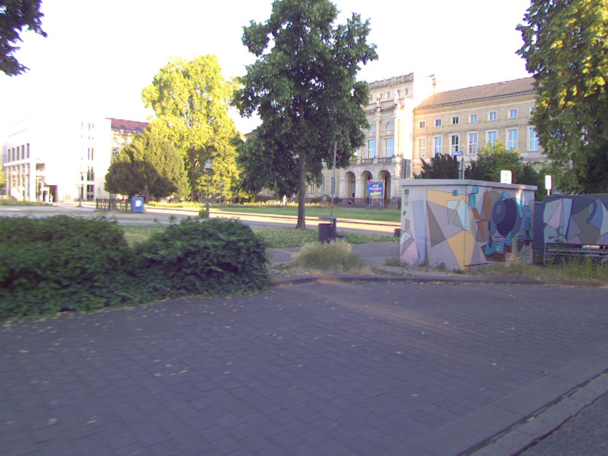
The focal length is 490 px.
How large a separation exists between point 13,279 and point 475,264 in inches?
309

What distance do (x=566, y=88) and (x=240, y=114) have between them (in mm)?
23545

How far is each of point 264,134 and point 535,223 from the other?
931 cm

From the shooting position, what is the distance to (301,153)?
1786 centimetres

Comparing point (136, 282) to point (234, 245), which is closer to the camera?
point (136, 282)

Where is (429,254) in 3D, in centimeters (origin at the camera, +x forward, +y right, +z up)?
(996, 252, -50)

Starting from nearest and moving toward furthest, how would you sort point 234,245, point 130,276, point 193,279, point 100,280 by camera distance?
point 100,280 < point 130,276 < point 193,279 < point 234,245

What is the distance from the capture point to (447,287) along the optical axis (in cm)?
803

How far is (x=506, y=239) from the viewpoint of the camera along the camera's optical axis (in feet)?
34.0

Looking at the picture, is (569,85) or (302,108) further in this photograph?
(569,85)

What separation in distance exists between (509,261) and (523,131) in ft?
237

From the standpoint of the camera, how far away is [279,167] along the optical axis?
61.8 ft

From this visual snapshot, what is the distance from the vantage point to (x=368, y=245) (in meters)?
13.9

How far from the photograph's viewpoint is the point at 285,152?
18.8 metres

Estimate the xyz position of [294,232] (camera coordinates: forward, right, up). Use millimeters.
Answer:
(16263, -320, -120)

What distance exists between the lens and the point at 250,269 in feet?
24.7

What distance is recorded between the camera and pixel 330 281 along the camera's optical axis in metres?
8.27

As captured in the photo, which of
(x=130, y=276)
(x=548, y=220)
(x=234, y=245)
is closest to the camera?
(x=130, y=276)

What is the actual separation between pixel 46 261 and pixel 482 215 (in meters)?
7.64

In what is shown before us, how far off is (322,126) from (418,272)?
977cm

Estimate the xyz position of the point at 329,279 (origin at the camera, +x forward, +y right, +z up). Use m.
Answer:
(8.51, 0.44, -0.84)

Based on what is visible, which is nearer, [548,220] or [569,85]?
[548,220]

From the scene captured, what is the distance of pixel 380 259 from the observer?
34.7 ft
